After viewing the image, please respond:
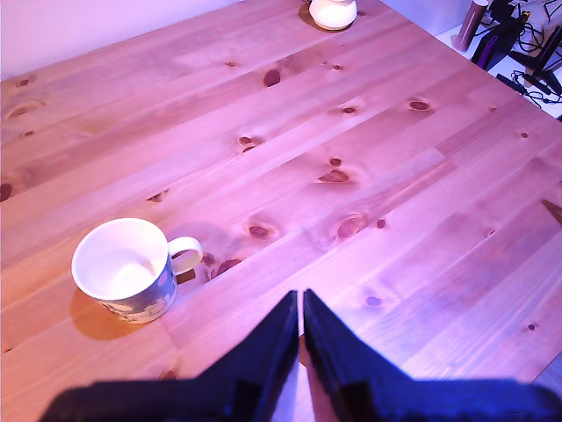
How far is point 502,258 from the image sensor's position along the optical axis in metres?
0.462

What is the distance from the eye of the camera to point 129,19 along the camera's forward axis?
649mm

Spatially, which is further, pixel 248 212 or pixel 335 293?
pixel 248 212

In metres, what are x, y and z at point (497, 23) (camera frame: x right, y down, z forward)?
(0.639, -0.571, 1.188)

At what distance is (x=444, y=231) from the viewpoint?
18.89 inches

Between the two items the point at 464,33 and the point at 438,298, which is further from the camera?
the point at 464,33

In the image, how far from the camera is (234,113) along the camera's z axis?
579mm

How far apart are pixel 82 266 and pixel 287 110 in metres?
0.357

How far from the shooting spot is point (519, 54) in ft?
3.784

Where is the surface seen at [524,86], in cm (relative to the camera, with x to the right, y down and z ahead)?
(66.9, -35.5, 110.5)

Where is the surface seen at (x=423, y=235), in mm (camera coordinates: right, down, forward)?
(168, 25, 477)

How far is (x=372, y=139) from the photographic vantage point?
56.1 centimetres

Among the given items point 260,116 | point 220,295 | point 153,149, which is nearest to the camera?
point 220,295

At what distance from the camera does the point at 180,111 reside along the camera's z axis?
0.578 meters

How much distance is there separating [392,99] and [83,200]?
456 mm

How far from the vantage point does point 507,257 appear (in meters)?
0.463

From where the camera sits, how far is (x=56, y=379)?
1.228 ft

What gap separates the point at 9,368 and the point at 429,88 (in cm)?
64.9

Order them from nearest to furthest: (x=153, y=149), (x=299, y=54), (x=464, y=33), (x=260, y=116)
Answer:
(x=153, y=149)
(x=260, y=116)
(x=299, y=54)
(x=464, y=33)

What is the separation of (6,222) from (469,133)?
24.20 inches

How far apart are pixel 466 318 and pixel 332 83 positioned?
1.294ft

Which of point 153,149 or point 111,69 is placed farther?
point 111,69

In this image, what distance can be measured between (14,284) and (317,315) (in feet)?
1.434
